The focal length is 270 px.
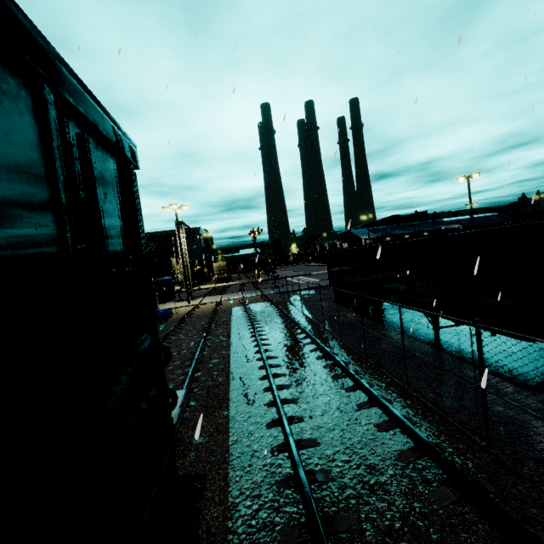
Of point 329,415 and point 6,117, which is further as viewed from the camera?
point 329,415

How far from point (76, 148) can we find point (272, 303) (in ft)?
61.9

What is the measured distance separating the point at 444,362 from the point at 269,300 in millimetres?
14855

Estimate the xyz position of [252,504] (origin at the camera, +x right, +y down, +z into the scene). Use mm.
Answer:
(-278, 3375, 3949)

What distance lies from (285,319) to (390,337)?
5613 mm

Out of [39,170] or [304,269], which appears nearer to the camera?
[39,170]

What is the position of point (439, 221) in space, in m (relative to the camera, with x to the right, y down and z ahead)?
(40.73, -12.27, 66.00)

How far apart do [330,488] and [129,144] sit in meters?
5.23

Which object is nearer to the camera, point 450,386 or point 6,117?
point 6,117

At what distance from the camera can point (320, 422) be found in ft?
18.2

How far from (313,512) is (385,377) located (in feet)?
14.9

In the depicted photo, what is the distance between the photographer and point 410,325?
12.8 meters

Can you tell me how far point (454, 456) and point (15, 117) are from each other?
6.25 meters

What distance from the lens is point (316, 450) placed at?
4.77m

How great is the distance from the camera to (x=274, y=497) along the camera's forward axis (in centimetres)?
395

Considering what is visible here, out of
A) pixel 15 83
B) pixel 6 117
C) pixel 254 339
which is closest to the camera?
pixel 6 117

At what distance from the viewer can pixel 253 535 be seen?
11.5ft

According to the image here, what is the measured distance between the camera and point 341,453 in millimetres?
4633

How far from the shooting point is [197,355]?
10102mm

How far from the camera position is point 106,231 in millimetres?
2262

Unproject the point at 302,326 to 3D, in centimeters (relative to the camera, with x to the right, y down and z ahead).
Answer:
(136, 247, 1227)

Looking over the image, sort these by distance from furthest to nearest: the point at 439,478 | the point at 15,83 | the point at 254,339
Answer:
the point at 254,339, the point at 439,478, the point at 15,83

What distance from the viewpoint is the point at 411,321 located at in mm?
13258
